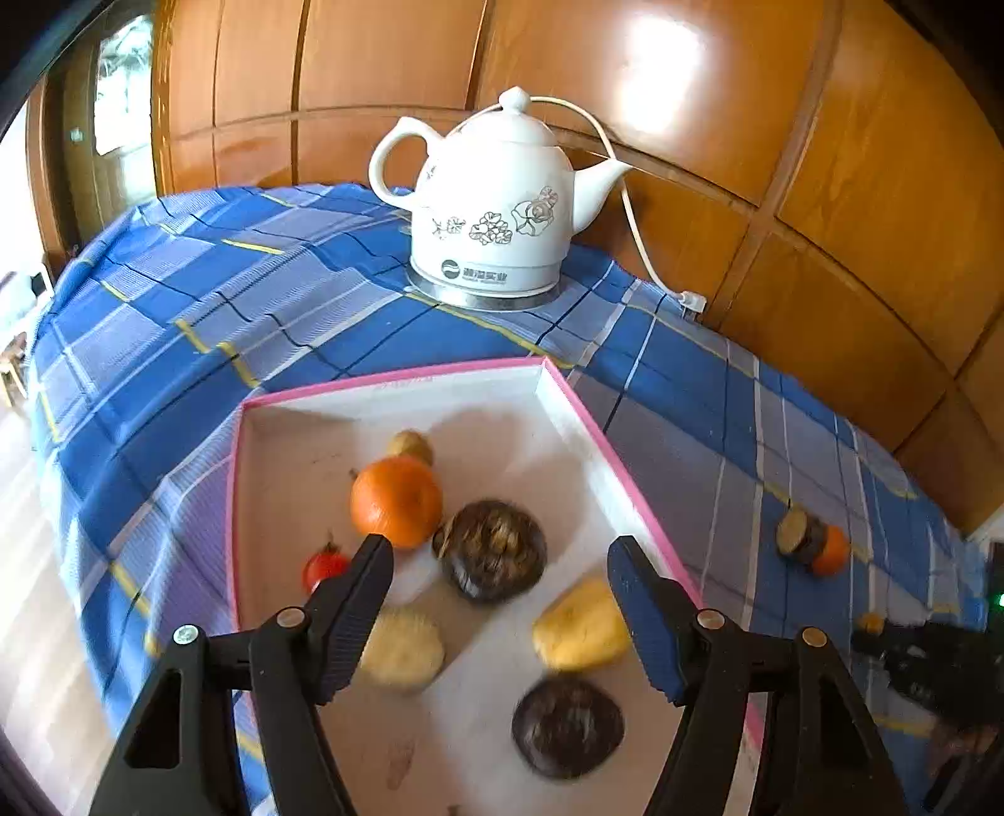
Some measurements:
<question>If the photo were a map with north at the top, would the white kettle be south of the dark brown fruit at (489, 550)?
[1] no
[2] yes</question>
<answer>1</answer>
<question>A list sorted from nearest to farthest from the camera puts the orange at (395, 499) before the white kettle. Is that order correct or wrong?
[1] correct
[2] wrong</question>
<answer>1</answer>
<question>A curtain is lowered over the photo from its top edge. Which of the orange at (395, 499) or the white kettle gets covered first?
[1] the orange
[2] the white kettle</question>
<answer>2</answer>
